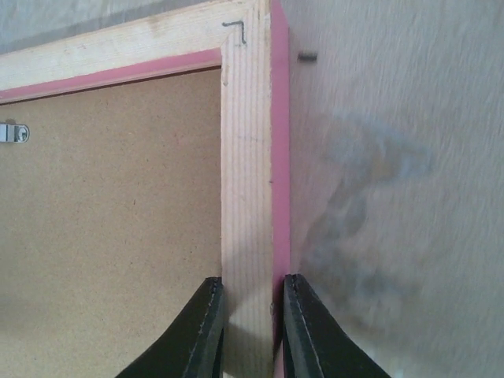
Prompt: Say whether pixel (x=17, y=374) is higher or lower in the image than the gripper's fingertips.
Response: In the image, pixel (x=17, y=374) appears lower than the gripper's fingertips.

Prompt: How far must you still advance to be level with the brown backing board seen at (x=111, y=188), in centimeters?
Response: Around 3.8cm forward.

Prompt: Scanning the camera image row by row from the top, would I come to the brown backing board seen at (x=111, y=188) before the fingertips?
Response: Yep.

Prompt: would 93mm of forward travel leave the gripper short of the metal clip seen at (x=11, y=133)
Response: nope

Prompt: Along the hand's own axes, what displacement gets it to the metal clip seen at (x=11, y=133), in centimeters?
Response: It's 11.4cm to the left, 3.2cm up and 6.6cm forward in the gripper's frame.

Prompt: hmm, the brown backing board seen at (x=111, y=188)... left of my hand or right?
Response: Easy: left.

